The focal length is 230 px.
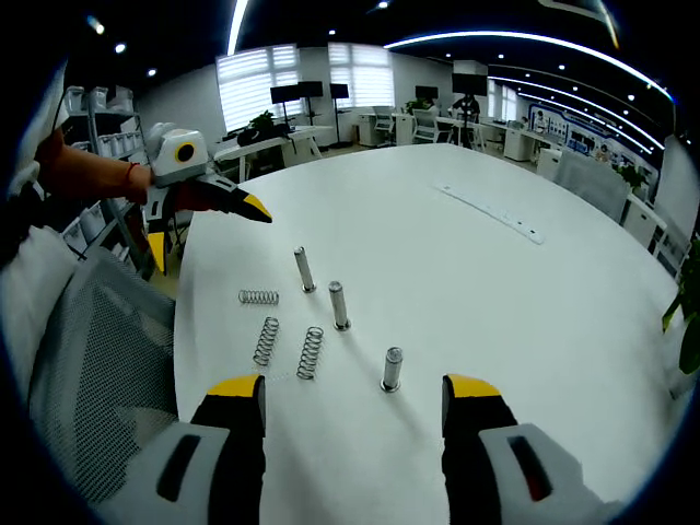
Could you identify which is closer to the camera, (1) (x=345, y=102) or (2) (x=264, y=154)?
(2) (x=264, y=154)

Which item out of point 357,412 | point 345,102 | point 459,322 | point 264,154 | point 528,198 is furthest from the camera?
point 345,102

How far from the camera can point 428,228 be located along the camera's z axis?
0.372 metres

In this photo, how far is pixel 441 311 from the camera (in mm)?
241

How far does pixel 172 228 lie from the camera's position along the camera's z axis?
55.54 inches

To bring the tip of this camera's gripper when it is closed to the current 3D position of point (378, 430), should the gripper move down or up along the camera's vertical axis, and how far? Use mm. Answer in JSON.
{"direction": "down", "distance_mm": 67}

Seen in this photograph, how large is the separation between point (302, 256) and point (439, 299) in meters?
0.162

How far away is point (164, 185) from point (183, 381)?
0.236 meters

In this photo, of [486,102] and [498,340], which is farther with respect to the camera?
[486,102]

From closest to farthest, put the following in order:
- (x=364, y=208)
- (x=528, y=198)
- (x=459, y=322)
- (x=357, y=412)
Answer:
(x=357, y=412)
(x=459, y=322)
(x=364, y=208)
(x=528, y=198)

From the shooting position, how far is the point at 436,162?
70.6cm

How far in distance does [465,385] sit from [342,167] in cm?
71.0

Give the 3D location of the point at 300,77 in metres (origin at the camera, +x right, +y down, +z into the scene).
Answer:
(-1.053, -3.787, 3.223)

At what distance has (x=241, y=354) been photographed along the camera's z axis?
0.213 meters

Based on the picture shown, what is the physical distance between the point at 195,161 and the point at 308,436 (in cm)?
33.0

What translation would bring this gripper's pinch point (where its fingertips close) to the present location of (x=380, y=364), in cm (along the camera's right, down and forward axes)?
(2.0, 2.5, 7.5)

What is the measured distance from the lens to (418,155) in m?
0.780

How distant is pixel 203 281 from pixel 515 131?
5905 millimetres

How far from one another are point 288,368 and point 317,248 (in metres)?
0.193

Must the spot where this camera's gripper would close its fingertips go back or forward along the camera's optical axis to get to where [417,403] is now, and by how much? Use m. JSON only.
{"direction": "forward", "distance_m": 0.043}

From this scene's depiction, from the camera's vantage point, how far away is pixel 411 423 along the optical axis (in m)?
0.154

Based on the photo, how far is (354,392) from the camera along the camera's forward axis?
0.596 ft

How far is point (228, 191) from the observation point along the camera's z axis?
0.258 meters

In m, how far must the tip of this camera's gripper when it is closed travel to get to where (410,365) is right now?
0.090

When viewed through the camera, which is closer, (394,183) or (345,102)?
(394,183)

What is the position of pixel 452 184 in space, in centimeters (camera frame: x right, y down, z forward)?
(25.5, -22.6, 53.2)

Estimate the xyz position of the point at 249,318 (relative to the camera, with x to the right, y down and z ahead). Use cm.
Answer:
(-12.4, 5.7, 25.1)
